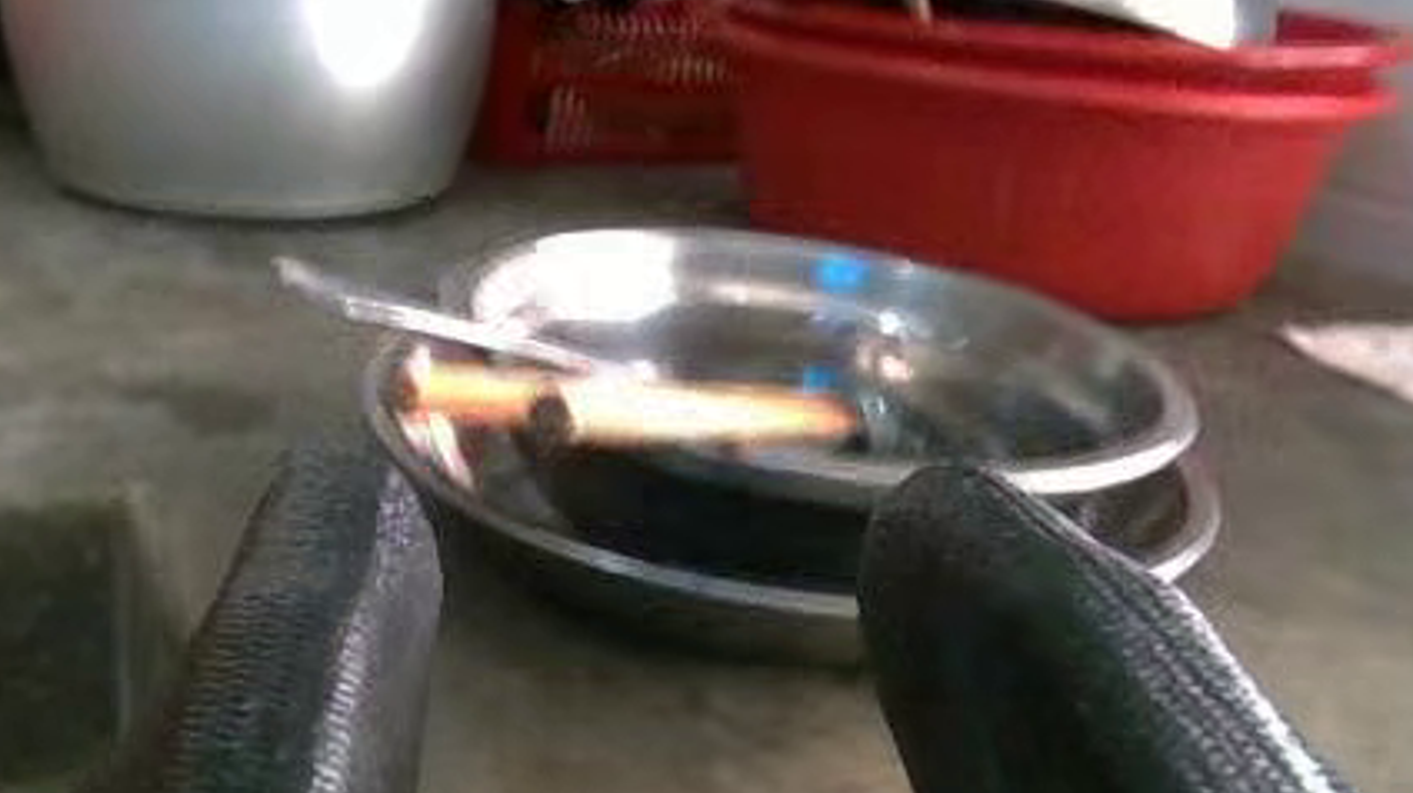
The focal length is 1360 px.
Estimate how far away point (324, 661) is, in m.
0.070
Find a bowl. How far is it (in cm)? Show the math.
Pixel: (238, 54)
Opposite edges: (5, 32), (484, 63)
Size in pixels = √((484 − 5)² + (63 − 32)²) = 480 px
Actual size ≈ 19.2 cm
Distance = focal length × actual size / size in pixels = 1360 × 19.2 / 480 = 54.4 cm
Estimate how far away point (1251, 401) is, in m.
0.453
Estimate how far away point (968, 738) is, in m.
0.082
